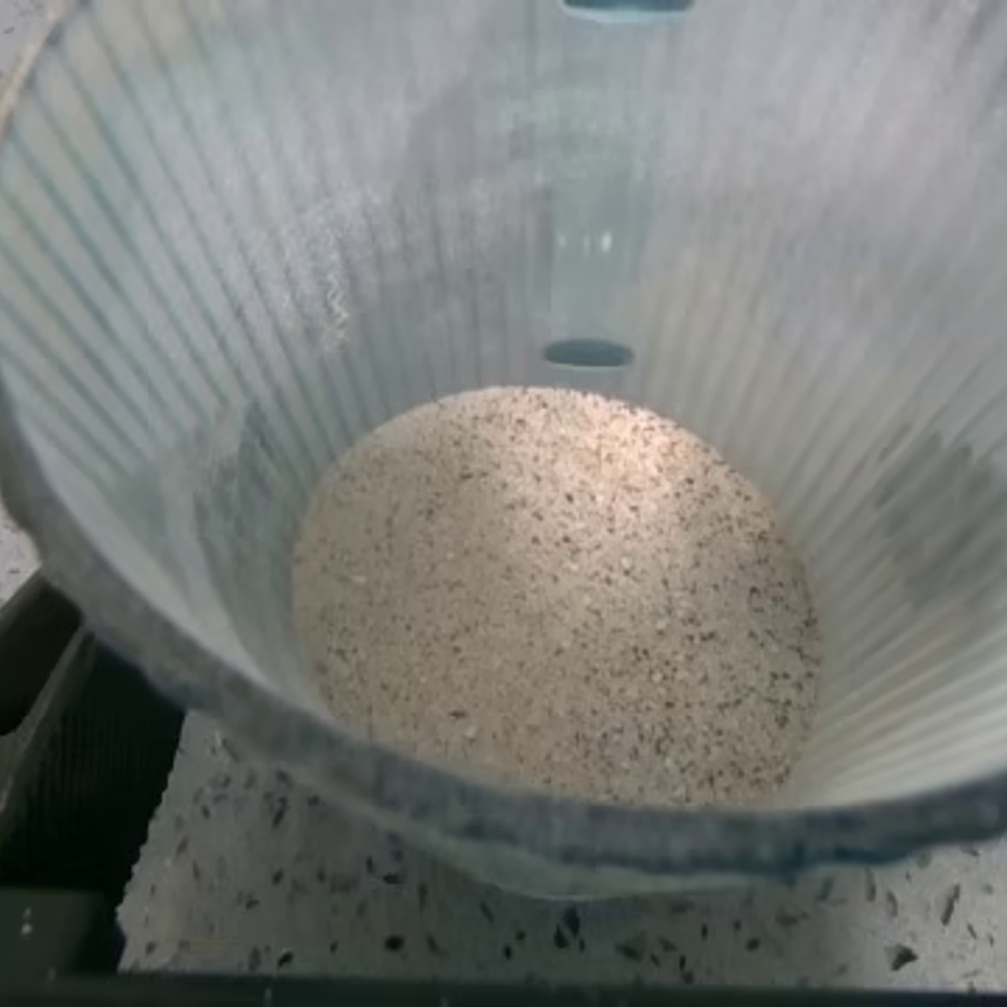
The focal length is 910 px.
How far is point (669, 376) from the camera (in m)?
0.157
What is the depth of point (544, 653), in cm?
14.6
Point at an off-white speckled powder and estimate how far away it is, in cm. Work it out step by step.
Location: (558, 625)
Opposite edges: (303, 530), (818, 649)
Size in pixels = √((818 − 303)² + (649 − 530)²) = 529 px
Actual size ≈ 8.7 cm
Depth = focal length × actual size ÷ size in pixels = 910 × 8.7 ÷ 529 = 15.0 cm
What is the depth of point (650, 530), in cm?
15.6
